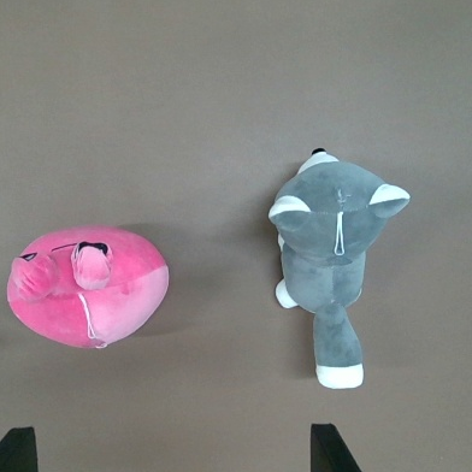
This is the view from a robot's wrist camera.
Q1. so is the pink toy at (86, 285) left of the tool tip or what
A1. Yes

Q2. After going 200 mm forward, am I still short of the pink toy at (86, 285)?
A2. Yes

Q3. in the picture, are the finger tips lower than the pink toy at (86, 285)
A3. Yes

